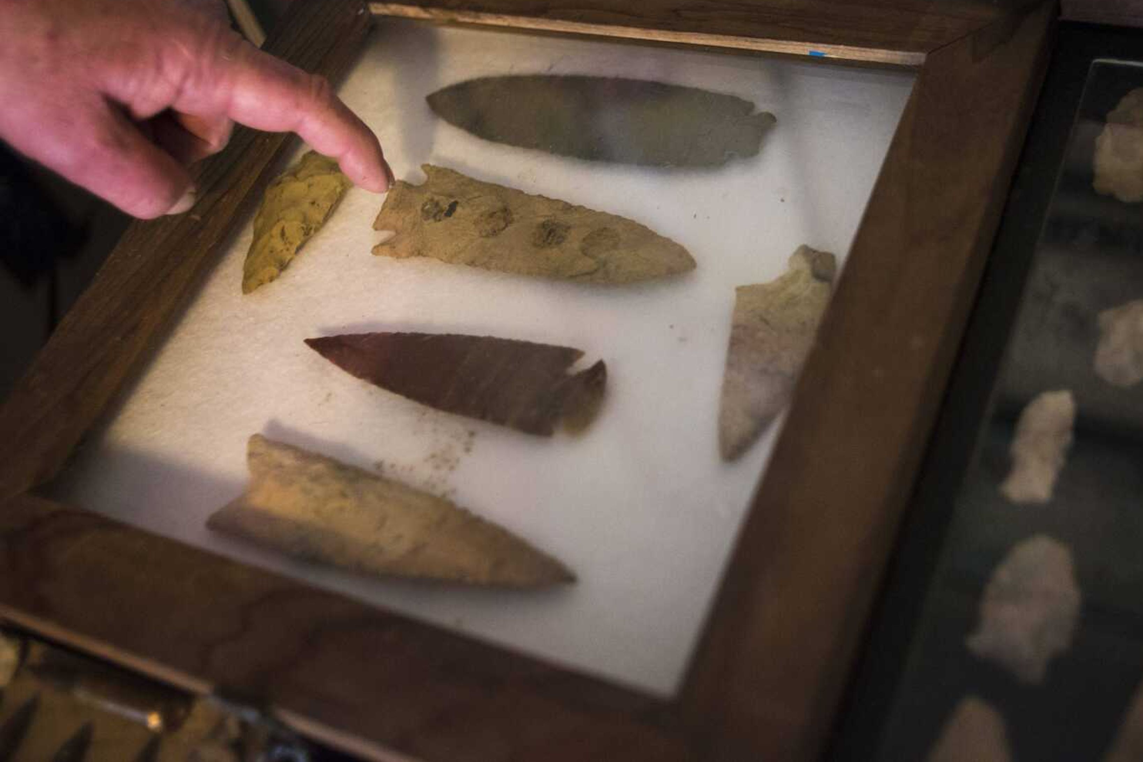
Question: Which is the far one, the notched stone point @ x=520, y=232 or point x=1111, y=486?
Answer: The notched stone point @ x=520, y=232.

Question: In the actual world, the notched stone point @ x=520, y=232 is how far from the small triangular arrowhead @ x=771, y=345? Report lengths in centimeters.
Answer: About 9.7cm.

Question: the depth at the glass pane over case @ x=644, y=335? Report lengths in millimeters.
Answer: About 504mm.

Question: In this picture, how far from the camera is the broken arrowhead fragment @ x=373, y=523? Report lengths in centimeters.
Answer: About 47.1cm.

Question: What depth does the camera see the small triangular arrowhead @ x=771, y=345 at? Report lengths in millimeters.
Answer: About 483mm.

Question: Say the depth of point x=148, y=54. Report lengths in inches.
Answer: About 19.3in.

